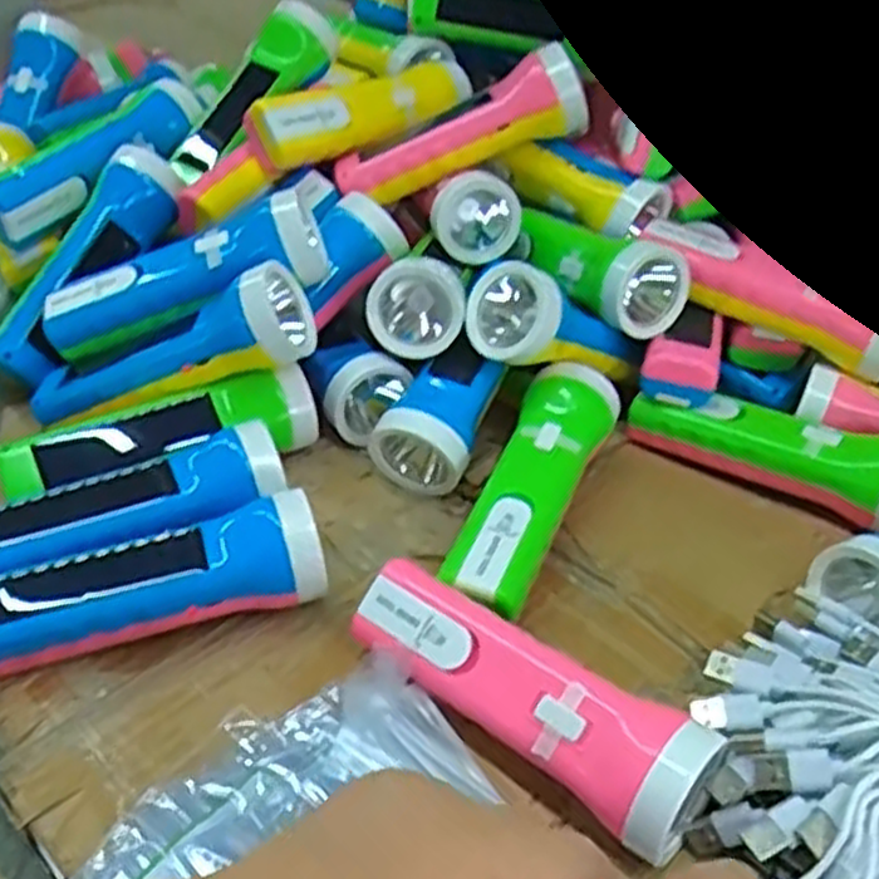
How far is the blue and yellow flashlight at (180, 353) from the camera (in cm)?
50.1
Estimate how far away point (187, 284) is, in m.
0.496
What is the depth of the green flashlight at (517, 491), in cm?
47.5
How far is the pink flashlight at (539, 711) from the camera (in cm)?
38.1
